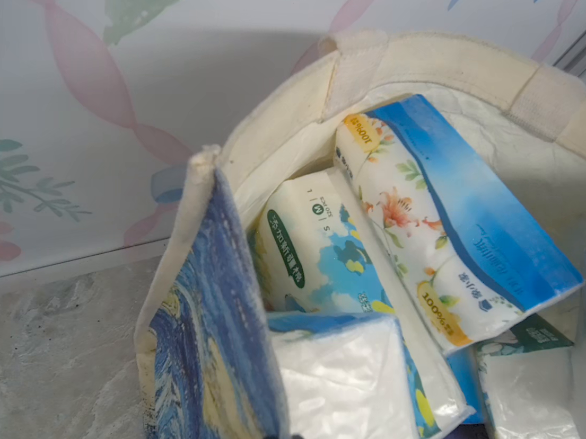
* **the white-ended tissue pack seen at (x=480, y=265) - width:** 7.2 cm
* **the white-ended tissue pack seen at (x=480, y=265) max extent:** 13.0 cm
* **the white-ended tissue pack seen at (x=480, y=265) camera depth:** 17.1 cm
